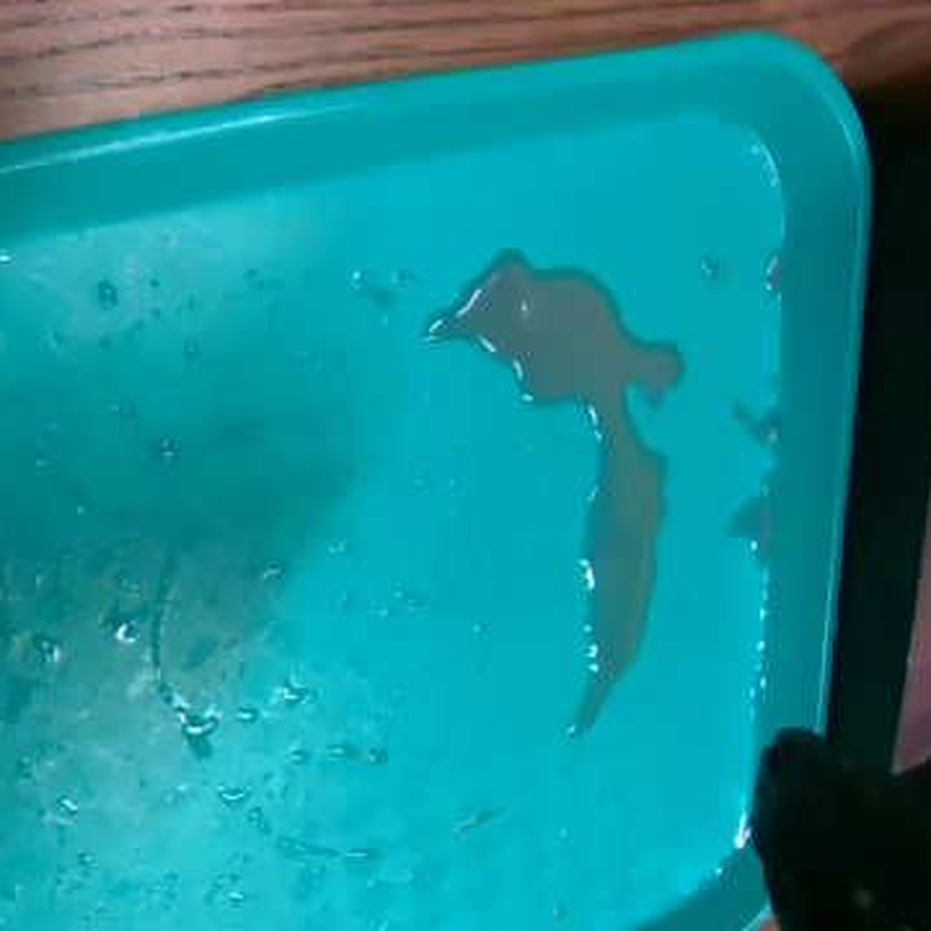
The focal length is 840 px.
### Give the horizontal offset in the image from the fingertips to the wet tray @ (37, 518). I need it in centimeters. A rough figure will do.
It comes to 6 cm left.

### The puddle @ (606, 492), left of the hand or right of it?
Right for the puddle @ (606, 492).

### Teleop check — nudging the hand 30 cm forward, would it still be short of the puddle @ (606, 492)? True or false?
False.

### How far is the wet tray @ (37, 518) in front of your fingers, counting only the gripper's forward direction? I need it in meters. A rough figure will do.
Close to 0.08 m.

